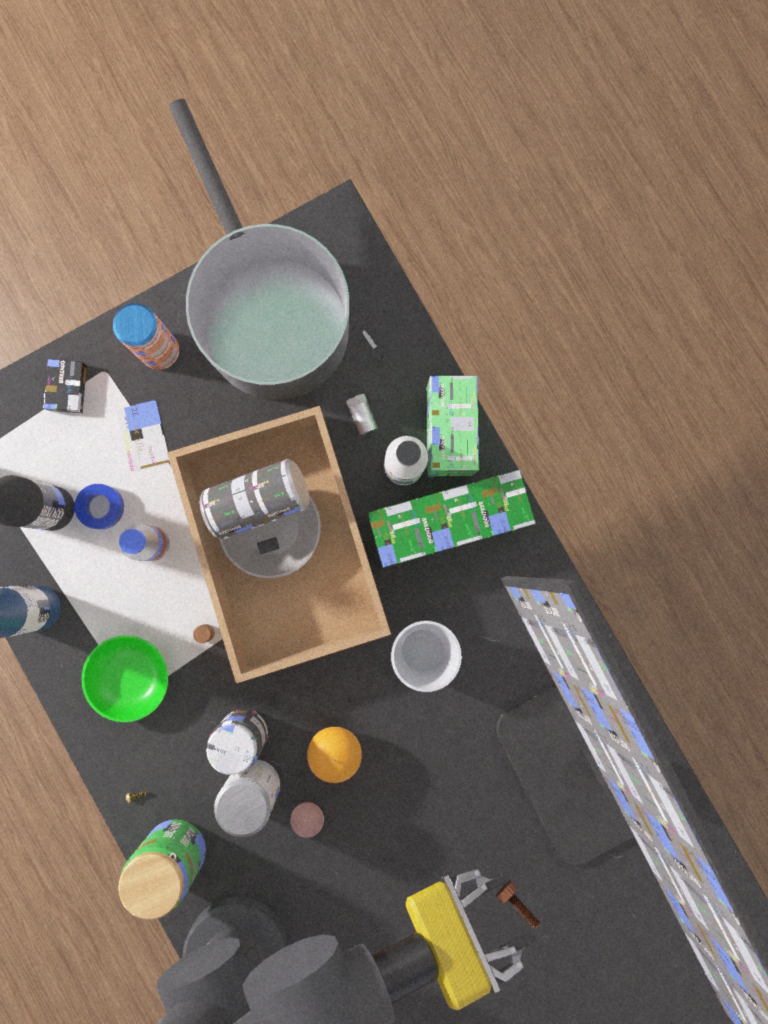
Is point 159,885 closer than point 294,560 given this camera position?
Yes

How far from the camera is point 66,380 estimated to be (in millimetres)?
1176

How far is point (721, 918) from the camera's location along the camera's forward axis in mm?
757

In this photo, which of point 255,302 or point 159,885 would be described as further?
point 255,302

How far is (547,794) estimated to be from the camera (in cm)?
116.5

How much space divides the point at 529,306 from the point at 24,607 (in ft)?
4.461

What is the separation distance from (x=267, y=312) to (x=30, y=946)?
1.523 meters

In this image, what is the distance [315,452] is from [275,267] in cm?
25.8

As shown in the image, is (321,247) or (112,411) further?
(112,411)

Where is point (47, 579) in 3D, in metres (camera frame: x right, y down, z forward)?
(-0.445, 0.089, 1.180)

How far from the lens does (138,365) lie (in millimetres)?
1200

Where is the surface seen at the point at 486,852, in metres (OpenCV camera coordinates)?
(0.134, 0.446, 1.168)

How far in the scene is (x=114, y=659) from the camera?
1.170 m

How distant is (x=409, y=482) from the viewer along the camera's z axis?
1165mm

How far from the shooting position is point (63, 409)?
1.173 m

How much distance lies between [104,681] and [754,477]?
1498 mm

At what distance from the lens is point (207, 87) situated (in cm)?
204.4
